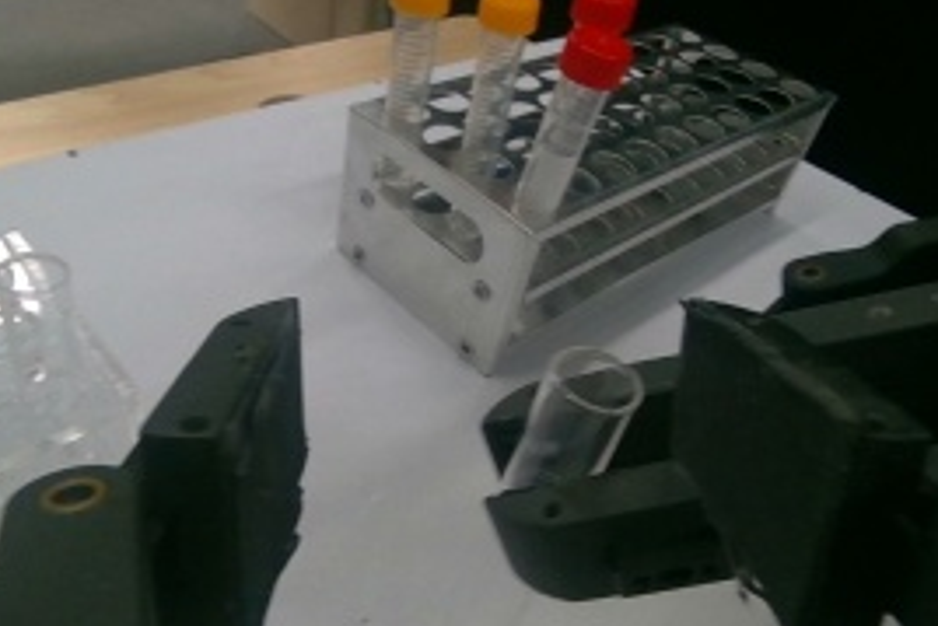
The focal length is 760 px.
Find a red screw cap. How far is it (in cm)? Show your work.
Pixel: (596, 57)
Opposite edges: (563, 47), (626, 68)
Apparent size = sqrt((626 - 563)^2 + (68 - 47)^2) = 66 px
True size: about 2.0 cm
Depth = focal length * true size / apparent size = 760 * 2.0 / 66 = 23.0 cm
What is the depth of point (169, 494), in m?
0.074
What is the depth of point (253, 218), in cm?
36.7
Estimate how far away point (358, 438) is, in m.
0.279
